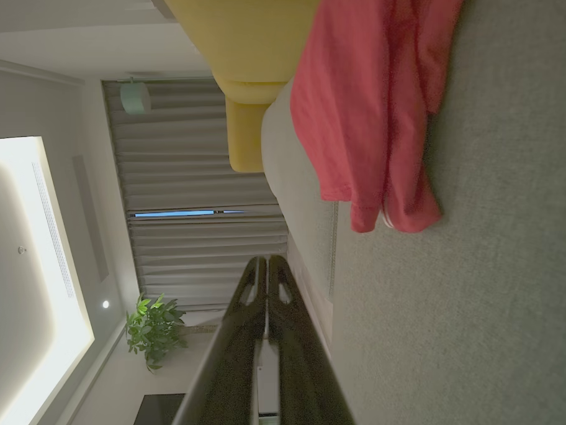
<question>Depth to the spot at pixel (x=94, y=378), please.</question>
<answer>about 2.90 m</answer>
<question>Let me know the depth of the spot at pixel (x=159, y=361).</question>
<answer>about 3.17 m</answer>
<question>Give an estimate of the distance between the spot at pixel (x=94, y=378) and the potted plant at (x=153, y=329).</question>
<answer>about 0.77 m</answer>
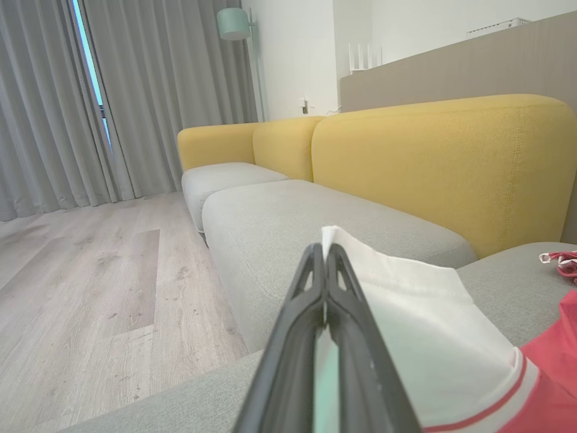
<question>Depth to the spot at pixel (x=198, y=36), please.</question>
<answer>about 3.15 m</answer>
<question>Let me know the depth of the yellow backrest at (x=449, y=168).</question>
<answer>about 0.77 m</answer>
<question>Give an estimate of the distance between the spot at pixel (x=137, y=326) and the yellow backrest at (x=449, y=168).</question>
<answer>about 1.15 m</answer>
